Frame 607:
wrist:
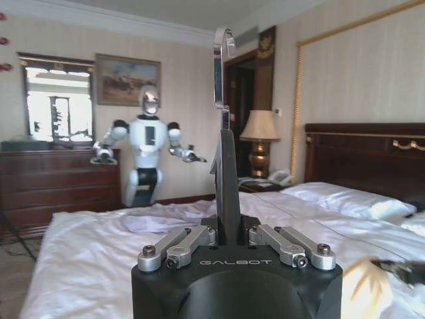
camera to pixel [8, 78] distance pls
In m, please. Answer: 2.77 m
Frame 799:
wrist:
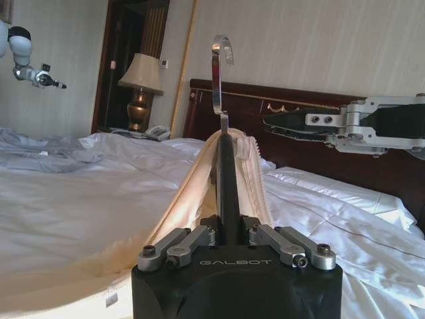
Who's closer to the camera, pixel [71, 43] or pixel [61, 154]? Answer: pixel [61, 154]
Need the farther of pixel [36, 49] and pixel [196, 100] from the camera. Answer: pixel [36, 49]
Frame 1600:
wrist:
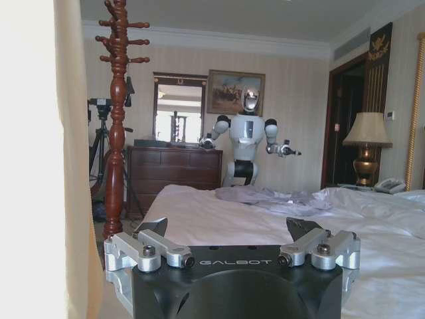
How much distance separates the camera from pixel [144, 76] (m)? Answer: 3.58 m
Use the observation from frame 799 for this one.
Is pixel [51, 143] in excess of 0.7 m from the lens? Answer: yes
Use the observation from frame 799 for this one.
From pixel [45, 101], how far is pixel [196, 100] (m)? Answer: 1.98 m
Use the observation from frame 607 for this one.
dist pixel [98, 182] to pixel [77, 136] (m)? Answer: 0.66 m
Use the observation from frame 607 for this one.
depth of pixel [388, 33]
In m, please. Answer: 1.85 m
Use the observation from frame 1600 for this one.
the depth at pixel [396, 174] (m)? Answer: 2.48 m
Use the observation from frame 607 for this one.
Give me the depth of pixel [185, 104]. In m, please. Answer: 3.75 m
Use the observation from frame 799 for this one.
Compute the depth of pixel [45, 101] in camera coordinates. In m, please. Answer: 3.05 m
